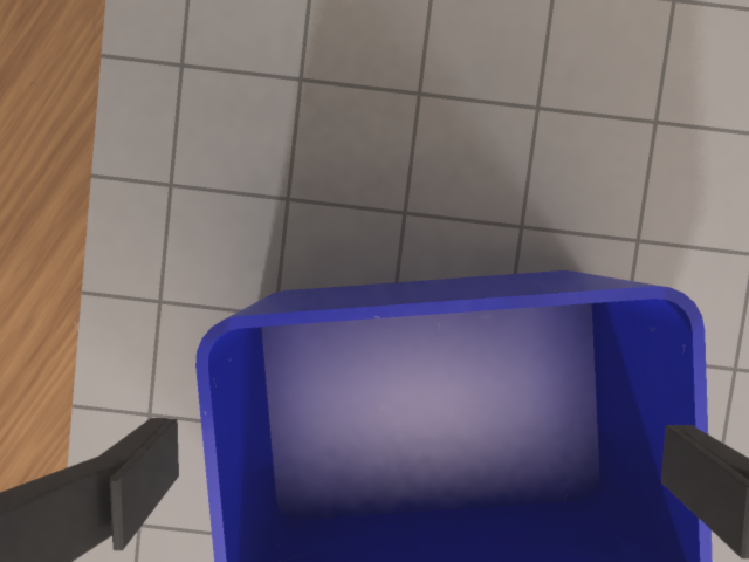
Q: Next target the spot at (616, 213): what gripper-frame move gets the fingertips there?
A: Right: 7.8 cm, up: 5.2 cm, forward: 9.3 cm.
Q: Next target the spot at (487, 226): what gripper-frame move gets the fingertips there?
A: Right: 3.1 cm, up: 4.7 cm, forward: 9.2 cm.
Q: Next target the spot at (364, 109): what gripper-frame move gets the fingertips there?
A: Left: 1.4 cm, up: 9.0 cm, forward: 9.4 cm.
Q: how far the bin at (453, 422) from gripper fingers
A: Roughly 9.2 cm.
